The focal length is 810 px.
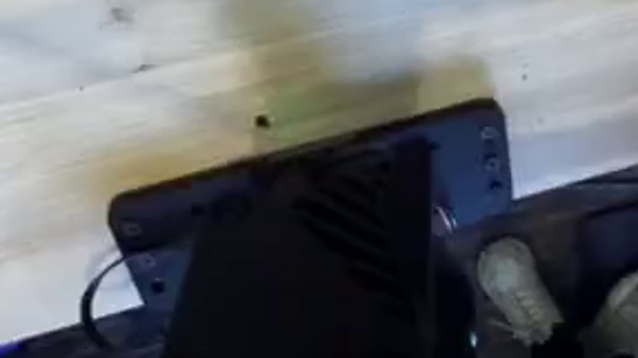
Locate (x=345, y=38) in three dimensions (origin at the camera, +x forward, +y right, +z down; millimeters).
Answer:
(381, 13, -66)

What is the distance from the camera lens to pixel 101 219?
0.42 metres

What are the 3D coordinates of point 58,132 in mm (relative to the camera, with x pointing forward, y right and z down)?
(387, -116, -22)

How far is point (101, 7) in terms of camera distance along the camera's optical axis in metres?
0.36

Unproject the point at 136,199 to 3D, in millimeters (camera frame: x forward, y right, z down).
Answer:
(406, -85, 9)

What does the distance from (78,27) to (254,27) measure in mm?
74

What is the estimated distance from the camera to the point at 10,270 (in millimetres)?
426

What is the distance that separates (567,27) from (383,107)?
10.2 cm

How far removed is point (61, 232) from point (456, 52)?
21.1 cm

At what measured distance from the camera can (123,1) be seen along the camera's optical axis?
1.171ft

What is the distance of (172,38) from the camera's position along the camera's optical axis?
370 mm

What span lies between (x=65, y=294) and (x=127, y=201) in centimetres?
6.9

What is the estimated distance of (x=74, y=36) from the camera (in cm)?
36.3

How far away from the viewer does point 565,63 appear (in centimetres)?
40.5

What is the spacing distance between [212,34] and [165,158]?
0.07 m

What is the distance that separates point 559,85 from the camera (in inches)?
16.23

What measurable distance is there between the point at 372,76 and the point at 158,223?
125mm

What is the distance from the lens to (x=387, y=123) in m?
0.41
